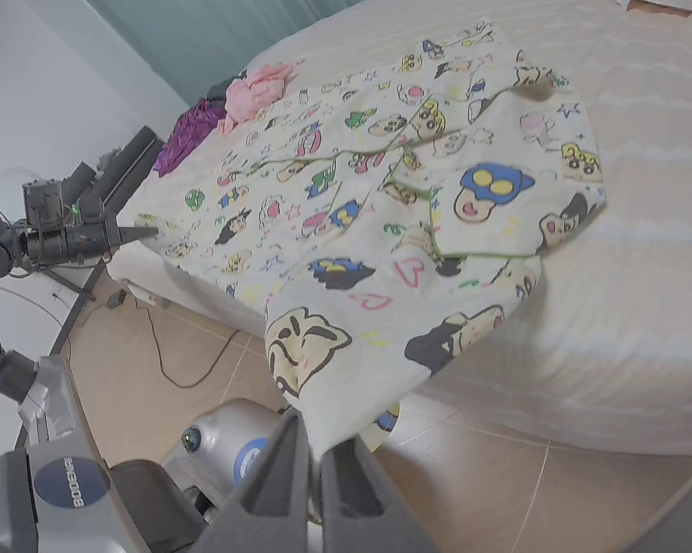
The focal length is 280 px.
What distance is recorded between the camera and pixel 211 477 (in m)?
0.36

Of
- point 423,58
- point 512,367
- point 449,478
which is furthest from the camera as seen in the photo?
point 449,478

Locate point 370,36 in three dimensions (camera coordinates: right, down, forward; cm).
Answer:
(8.1, -60.5, 57.7)

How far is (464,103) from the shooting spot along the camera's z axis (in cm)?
26.6

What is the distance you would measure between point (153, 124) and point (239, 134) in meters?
2.34

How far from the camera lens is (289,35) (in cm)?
144.4

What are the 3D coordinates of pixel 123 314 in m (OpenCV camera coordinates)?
(-1.329, 0.247, 1.367)

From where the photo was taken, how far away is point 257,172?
1.289ft

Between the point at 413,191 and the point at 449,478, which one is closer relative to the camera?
the point at 413,191

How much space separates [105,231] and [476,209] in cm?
45.3

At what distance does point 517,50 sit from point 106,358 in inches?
76.83

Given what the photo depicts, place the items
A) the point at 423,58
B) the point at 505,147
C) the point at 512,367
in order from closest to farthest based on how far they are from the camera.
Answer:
the point at 512,367, the point at 505,147, the point at 423,58

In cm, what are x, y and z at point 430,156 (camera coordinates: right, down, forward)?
(8.7, -11.9, 26.7)

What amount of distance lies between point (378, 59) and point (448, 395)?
56.6 cm

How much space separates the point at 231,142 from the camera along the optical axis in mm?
601

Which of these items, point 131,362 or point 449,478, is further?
point 131,362

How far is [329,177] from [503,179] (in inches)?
7.29

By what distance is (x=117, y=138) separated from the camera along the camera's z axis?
6.075 feet

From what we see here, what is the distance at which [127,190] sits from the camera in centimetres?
192.9

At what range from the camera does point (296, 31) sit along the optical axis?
1408mm

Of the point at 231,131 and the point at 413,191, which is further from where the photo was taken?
the point at 231,131

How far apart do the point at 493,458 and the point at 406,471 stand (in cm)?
16.6

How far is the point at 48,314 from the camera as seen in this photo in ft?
5.36
